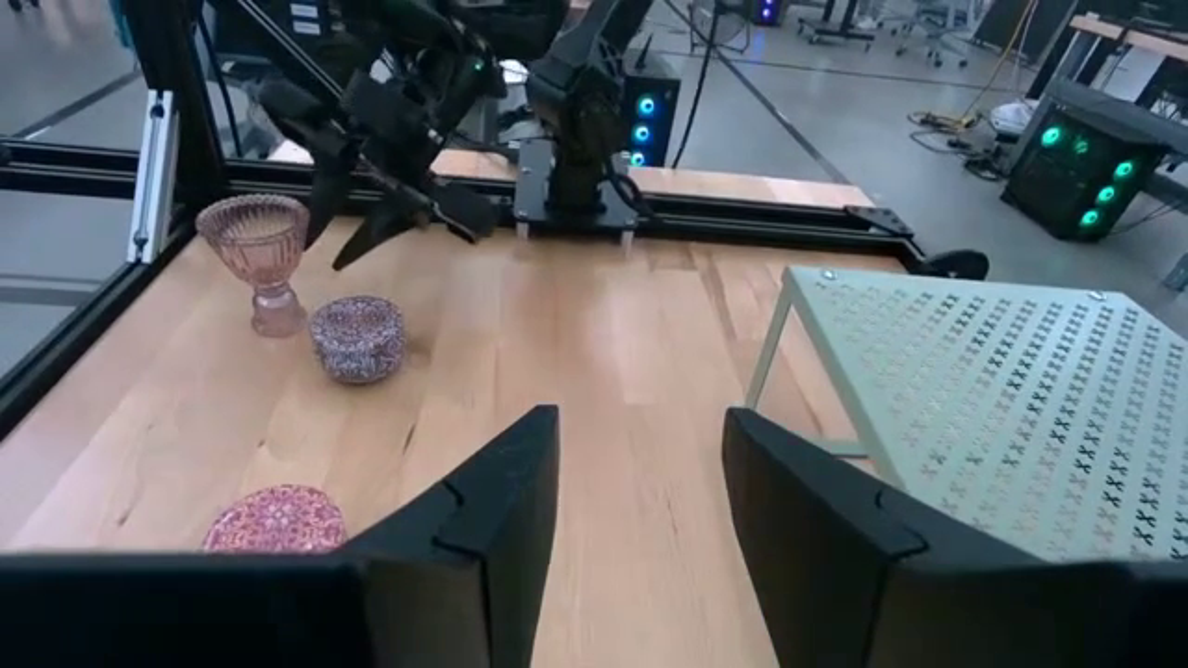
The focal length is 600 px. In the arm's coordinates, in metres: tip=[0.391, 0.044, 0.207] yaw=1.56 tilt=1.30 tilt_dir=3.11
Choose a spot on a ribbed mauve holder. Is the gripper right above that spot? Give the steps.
Ribbed mauve holder: at (253, 225)
Where the gripper would land: below the image
Error right in the image ≈ -0.240 m
Error up in the image ≈ 0.306 m
Image right, in the arm's axes = (cos(yaw), sin(yaw)) = (cos(1.56), sin(1.56)) = (0.011, 1.000)
Image up, in the arm's axes = (-sin(yaw), cos(yaw)) = (-1.000, 0.011)
Move = error right × image right + error up × image up = -0.240 × (0.011, 1.000) + 0.306 × (-1.000, 0.011) = (-0.309, -0.237) m
New position = tip + move = (0.391, 0.044) + (-0.309, -0.237) = (0.082, -0.193) m
Distance to move = √((-0.309)² + (-0.237)²) = 0.389 m
Lined up (within 0.02 m)? 0.389 ≥ 0.02, so no
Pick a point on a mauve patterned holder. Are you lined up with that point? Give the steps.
Mauve patterned holder: at (357, 325)
Where the gripper would land: below the image
Error right in the image ≈ -0.156 m
Error up in the image ≈ 0.255 m
Image right, in the arm's axes = (cos(yaw), sin(yaw)) = (cos(1.56), sin(1.56)) = (0.011, 1.000)
Image up, in the arm's axes = (-sin(yaw), cos(yaw)) = (-1.000, 0.011)
Move = error right × image right + error up × image up = -0.156 × (0.011, 1.000) + 0.255 × (-1.000, 0.011) = (-0.257, -0.153) m
New position = tip + move = (0.391, 0.044) + (-0.257, -0.153) = (0.134, -0.109) m
Distance to move = √((-0.257)² + (-0.153)²) = 0.299 m
Lined up (within 0.02 m)? 0.299 ≥ 0.02, so no
